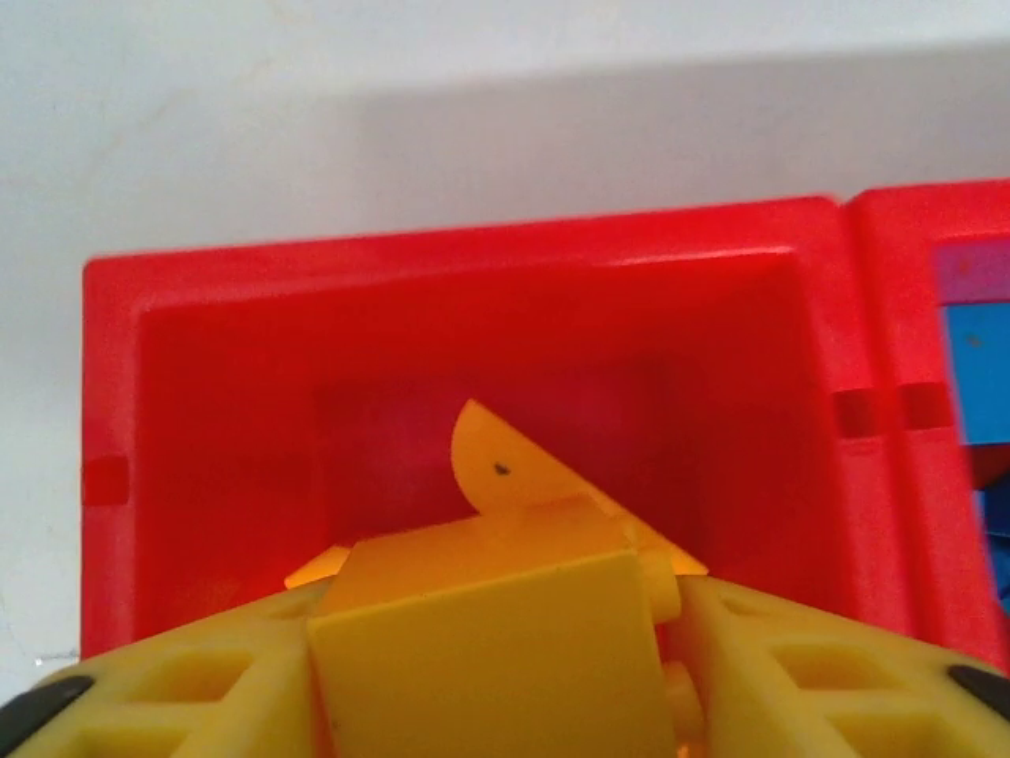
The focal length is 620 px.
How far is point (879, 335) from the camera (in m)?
0.10
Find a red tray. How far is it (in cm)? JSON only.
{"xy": [278, 387], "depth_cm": 14.4}
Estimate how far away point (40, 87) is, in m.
0.18
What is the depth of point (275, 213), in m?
0.18
